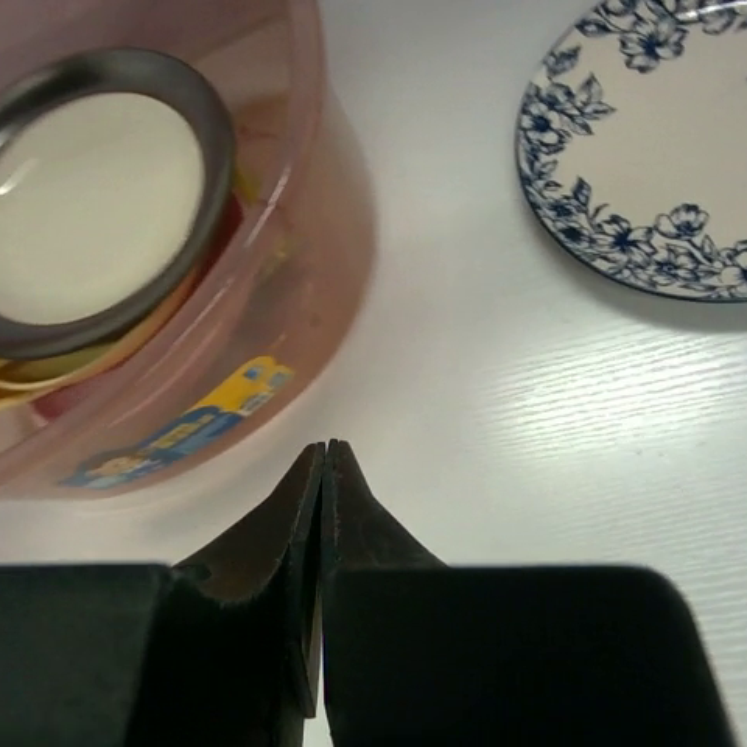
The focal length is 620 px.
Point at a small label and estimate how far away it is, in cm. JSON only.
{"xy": [241, 396], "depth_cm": 33.4}
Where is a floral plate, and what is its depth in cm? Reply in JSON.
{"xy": [680, 133], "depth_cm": 34.4}
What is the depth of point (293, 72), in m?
0.262
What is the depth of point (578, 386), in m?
0.333
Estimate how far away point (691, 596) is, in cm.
28.6
